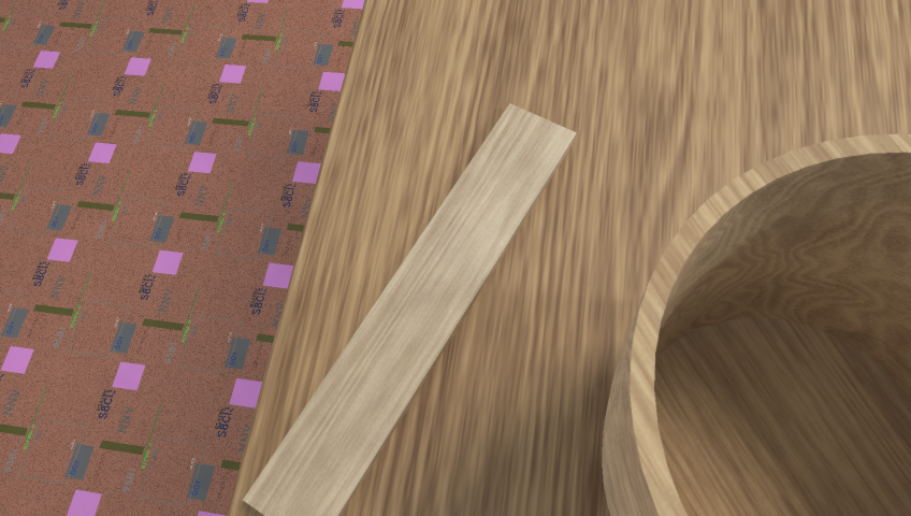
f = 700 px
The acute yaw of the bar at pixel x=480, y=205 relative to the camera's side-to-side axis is 59°.
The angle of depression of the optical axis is 66°.
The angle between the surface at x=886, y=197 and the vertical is 1°.
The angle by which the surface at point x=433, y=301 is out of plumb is 90°.
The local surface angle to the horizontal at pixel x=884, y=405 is 0°.
